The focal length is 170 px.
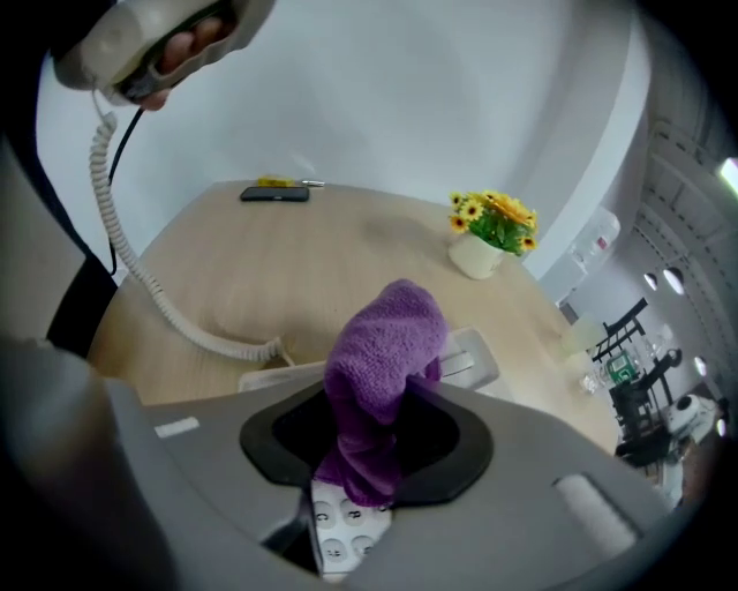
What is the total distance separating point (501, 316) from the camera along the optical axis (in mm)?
279

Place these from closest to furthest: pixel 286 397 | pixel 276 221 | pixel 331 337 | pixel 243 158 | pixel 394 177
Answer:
pixel 286 397 → pixel 331 337 → pixel 276 221 → pixel 243 158 → pixel 394 177

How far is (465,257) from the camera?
1.061 ft

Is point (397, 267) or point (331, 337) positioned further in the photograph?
point (397, 267)

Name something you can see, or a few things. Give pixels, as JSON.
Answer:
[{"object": "keypad", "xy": [328, 525]}]

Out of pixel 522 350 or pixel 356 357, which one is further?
pixel 522 350

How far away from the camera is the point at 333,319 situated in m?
0.199

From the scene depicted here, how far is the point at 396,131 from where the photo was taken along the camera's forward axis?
0.438m

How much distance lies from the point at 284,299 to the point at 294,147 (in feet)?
1.647

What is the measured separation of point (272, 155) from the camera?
1.329 ft

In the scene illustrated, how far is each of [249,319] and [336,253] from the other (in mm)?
165

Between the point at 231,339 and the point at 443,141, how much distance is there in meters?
0.785

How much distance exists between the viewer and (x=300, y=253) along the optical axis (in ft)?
0.856

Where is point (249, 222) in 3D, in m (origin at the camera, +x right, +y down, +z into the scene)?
(-0.235, -0.135, 0.288)

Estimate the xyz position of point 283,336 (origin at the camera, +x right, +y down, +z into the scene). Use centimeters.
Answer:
(-9.1, 4.8, 16.9)

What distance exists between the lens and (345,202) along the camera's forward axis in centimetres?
43.7

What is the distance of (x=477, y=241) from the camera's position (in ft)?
0.970

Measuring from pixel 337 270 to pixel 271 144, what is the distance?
485 millimetres
